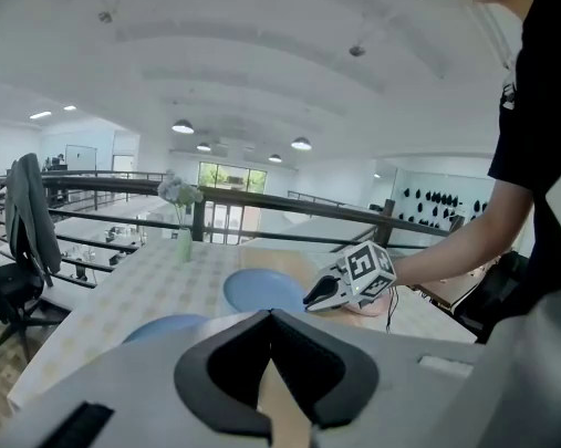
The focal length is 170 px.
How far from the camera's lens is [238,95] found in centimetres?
344.1

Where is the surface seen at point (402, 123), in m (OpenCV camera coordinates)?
(2.377, -1.951, 2.591)

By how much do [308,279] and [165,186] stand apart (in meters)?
0.633

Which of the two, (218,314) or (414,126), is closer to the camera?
(218,314)

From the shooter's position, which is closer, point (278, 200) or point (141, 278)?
point (141, 278)

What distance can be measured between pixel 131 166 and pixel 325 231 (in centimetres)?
573.0

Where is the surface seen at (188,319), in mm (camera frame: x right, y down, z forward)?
(-192, 202, 296)

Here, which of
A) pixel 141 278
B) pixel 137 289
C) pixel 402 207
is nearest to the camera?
pixel 137 289

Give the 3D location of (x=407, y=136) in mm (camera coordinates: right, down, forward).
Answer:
(2427, -1656, 2568)

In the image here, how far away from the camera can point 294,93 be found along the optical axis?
325.1 centimetres

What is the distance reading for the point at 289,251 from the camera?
3.004 feet

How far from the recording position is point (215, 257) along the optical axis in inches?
26.24

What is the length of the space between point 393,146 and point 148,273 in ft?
13.286

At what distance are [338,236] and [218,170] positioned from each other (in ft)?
15.145

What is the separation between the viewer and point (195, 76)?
273.4cm

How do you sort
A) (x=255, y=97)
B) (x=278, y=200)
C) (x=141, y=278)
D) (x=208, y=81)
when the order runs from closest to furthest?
(x=141, y=278) < (x=278, y=200) < (x=208, y=81) < (x=255, y=97)

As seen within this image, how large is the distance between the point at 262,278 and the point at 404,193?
4.915m

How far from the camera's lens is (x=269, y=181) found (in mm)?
5477

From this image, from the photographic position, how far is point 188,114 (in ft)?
12.735

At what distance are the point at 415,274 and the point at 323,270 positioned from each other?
20.1 centimetres

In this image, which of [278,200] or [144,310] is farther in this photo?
[278,200]

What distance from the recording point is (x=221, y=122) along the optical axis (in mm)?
4278

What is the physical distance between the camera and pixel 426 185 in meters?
3.437
